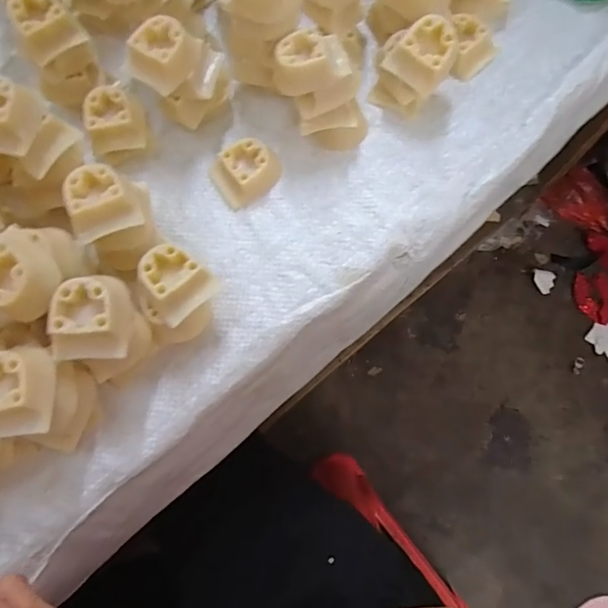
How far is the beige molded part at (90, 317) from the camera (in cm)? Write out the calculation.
Edges: (47, 317), (133, 317)
Actual size ≈ 4.5 cm
Size in the image = 133 - 47 = 86 px
Focal length ≈ 460 px
Distance from the camera = focal length · actual size / size in the image = 460 · 4.5 / 86 = 24.1 cm
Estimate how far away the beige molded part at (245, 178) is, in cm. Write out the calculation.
Edges: (218, 189), (274, 153)
Actual size ≈ 4.6 cm
Size in the image = √((274 - 218)² + (189 - 153)²) = 67 px
Distance from the camera = focal length · actual size / size in the image = 460 · 4.6 / 67 = 31.6 cm
